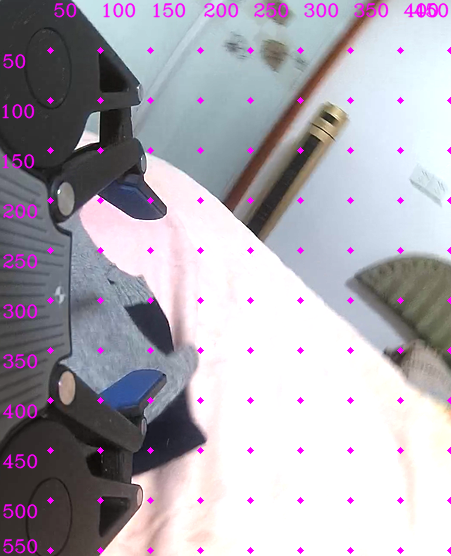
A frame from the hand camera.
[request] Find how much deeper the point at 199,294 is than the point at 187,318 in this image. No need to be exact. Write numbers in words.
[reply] two inches
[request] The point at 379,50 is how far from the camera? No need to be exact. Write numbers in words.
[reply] fifty inches
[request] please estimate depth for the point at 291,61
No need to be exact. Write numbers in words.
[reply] fifty-two inches
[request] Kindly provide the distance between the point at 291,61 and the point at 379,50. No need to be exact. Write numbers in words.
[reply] twenty-one inches
